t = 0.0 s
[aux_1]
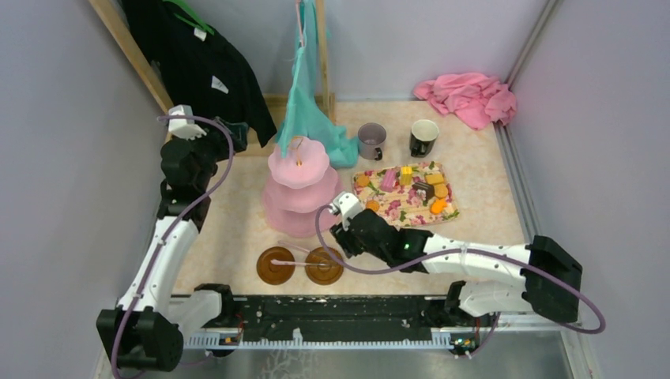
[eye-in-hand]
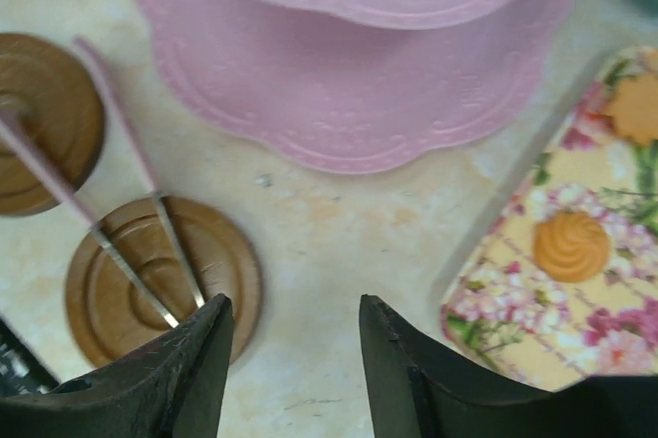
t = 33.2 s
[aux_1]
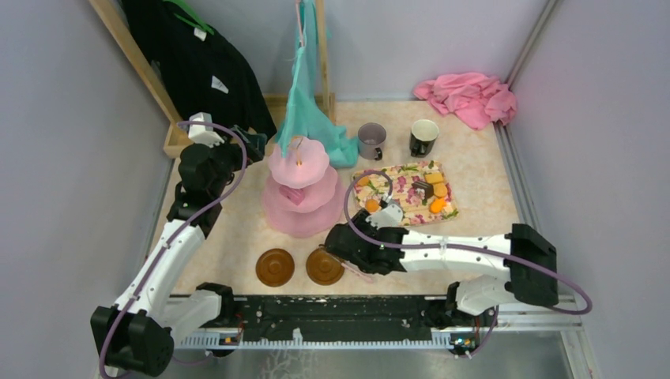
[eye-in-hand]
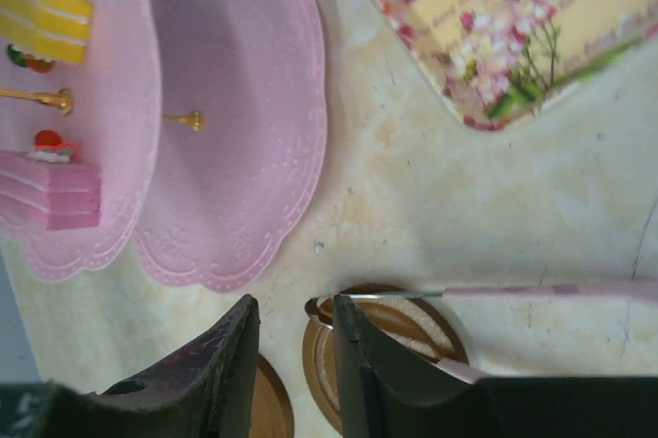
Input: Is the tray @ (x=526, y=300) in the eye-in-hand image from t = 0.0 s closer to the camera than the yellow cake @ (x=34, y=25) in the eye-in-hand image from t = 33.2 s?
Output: no
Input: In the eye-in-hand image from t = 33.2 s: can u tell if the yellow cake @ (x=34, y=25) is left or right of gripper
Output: left
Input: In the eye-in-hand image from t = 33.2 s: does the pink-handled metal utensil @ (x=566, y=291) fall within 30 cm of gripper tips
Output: yes
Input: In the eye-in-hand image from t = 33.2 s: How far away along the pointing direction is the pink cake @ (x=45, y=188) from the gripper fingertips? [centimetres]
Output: roughly 8.1 cm
